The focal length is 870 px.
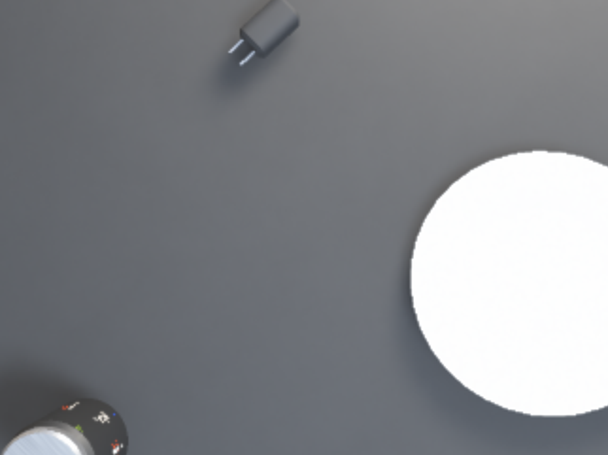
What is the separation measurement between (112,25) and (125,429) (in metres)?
0.309

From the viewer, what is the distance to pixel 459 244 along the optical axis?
65.2 centimetres

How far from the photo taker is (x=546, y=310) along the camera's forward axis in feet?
2.146

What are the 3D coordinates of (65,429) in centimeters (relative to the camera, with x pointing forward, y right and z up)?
(53.9, -14.9, -12.6)

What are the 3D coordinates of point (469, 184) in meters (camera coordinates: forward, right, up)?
(0.647, 0.117, 0.032)

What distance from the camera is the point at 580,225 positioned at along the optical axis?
2.158 ft

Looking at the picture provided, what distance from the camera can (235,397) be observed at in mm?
652

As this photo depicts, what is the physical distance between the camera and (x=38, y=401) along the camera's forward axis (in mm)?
649

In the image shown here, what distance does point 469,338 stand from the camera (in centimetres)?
64.6

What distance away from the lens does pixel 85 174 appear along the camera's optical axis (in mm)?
659

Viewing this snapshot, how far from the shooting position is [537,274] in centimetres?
65.6

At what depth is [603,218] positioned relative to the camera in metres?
0.654

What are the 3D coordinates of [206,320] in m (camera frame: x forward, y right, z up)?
(0.654, -0.073, -0.069)
